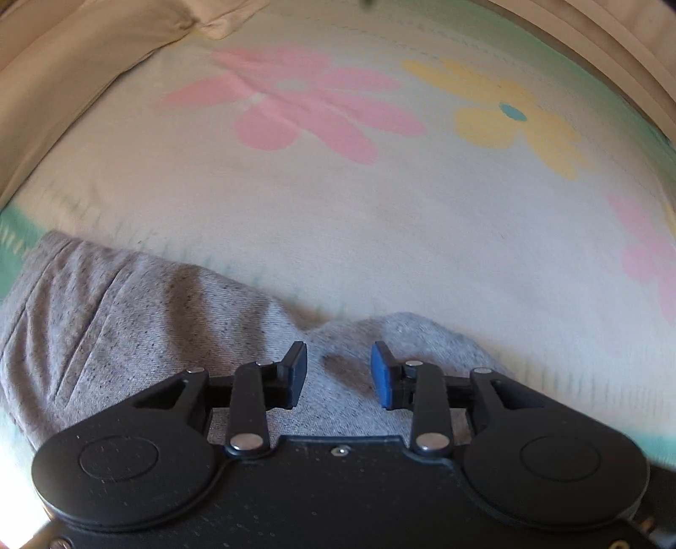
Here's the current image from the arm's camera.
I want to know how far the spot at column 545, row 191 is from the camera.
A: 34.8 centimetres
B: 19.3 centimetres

A: 34.8 centimetres

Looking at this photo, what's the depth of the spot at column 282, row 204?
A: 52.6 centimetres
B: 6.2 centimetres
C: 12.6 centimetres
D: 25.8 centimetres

D: 25.8 centimetres

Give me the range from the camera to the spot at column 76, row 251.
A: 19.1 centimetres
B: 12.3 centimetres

A: 19.1 centimetres

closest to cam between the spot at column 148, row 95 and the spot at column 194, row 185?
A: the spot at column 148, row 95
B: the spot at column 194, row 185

B: the spot at column 194, row 185

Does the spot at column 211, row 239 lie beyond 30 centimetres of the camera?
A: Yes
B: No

B: No

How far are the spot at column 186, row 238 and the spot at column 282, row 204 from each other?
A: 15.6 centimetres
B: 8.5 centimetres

B: 8.5 centimetres

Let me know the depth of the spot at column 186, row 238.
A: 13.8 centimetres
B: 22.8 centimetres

B: 22.8 centimetres

